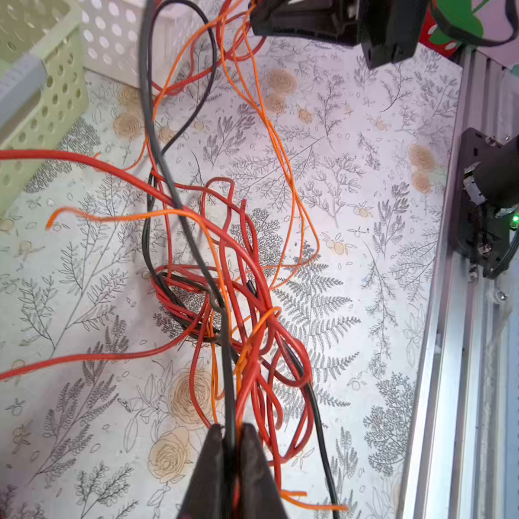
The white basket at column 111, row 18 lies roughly 0.328 m from the fingertips.
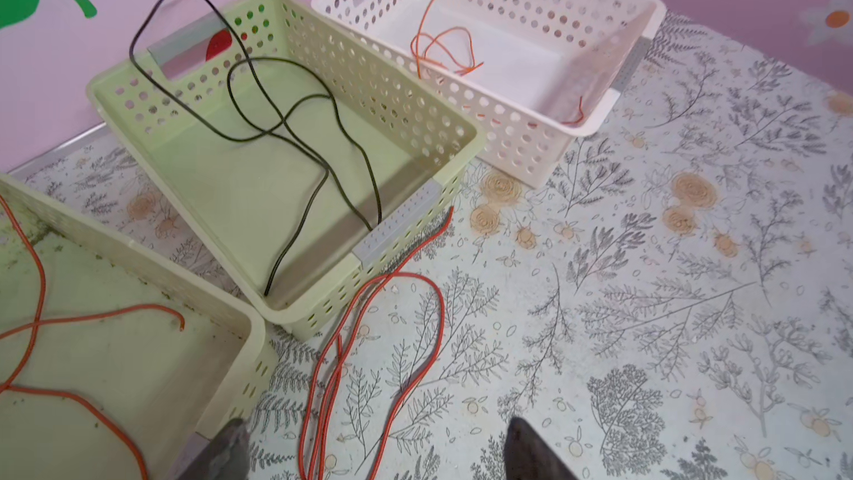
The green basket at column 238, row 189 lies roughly 0.319 m from the fingertips.
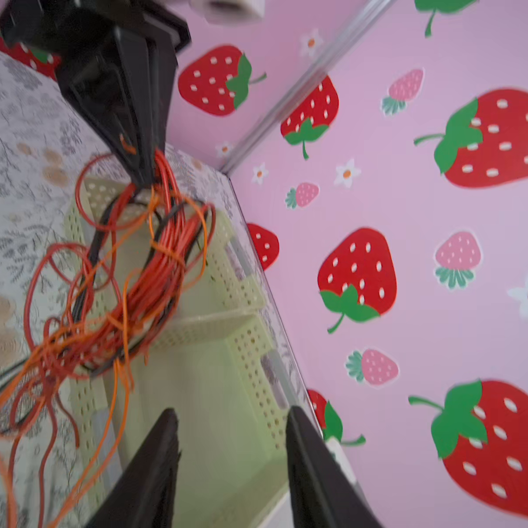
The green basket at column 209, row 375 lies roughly 0.390 m from the fingertips.
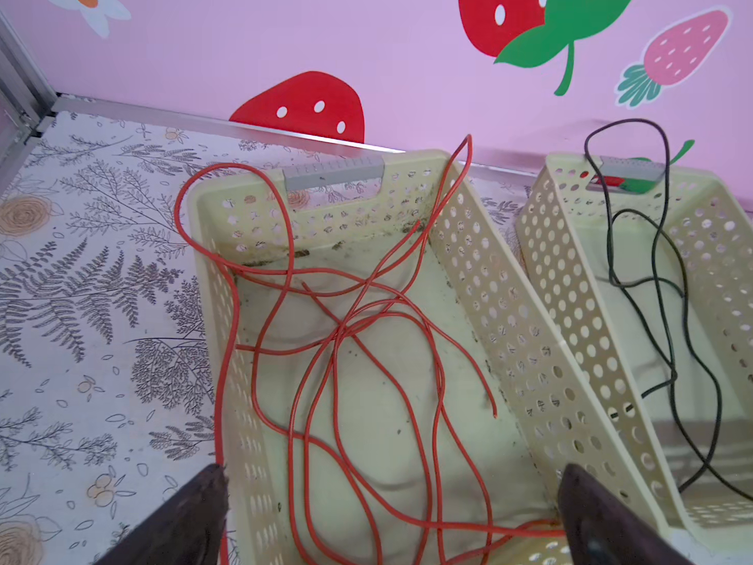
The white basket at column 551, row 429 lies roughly 0.204 m from the fingertips.
